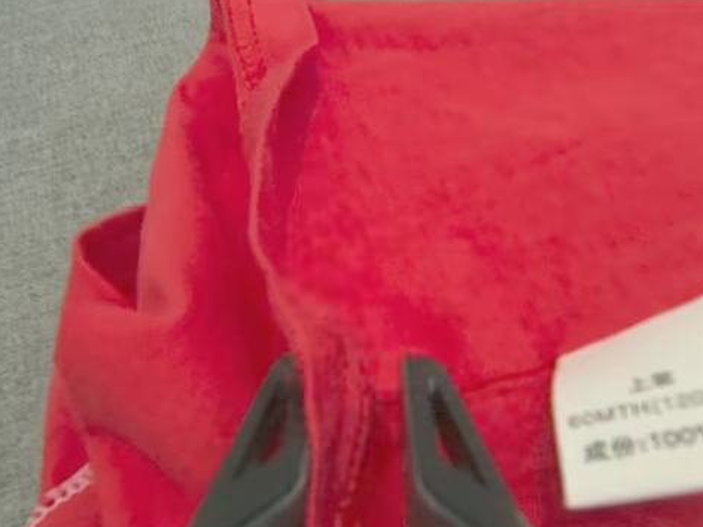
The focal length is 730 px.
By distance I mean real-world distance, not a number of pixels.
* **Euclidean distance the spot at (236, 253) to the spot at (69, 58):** 11cm
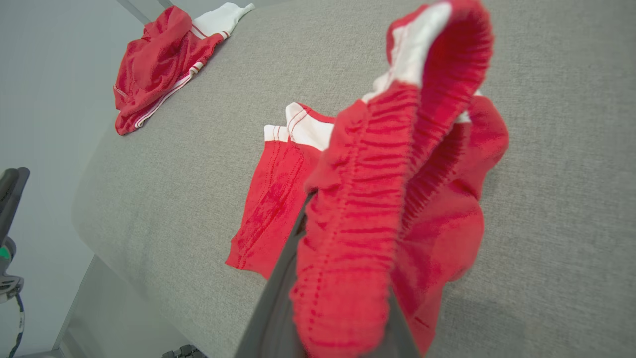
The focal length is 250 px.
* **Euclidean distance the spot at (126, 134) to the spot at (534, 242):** 56cm
